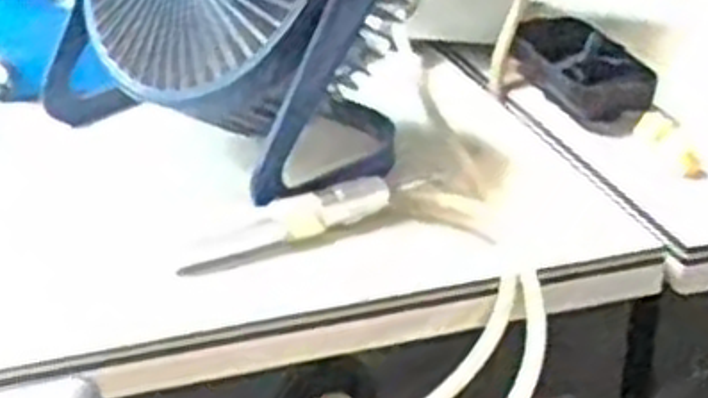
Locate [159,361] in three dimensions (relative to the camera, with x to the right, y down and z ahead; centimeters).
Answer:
(-7.9, 6.6, 48.2)

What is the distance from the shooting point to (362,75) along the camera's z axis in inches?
29.76

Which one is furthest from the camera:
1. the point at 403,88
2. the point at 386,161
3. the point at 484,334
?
the point at 403,88

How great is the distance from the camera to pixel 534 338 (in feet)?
1.531

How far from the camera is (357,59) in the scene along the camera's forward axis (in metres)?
0.750

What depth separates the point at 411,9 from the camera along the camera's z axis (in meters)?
0.717

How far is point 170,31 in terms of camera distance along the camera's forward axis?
57.4cm

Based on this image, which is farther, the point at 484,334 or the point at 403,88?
the point at 403,88

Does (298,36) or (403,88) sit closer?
(298,36)

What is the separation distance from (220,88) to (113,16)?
8.3cm

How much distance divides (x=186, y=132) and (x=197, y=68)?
3.08 inches

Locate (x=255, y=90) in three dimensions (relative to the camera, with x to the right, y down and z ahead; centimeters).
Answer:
(-4.6, -5.1, 55.5)

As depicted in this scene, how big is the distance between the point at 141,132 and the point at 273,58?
132mm

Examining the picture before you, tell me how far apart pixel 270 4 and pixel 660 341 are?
31.4cm

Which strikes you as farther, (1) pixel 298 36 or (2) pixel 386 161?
(2) pixel 386 161

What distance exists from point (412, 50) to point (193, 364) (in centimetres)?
31.9

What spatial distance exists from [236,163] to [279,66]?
0.089 m

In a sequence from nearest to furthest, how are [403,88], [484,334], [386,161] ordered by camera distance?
[484,334]
[386,161]
[403,88]

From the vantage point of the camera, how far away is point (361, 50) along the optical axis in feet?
2.446

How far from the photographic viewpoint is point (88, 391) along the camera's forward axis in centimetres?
46.9

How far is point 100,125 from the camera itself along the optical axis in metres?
0.649

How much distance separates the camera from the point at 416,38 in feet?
2.428

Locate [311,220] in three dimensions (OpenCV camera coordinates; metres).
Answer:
(-0.020, 0.010, 0.539)
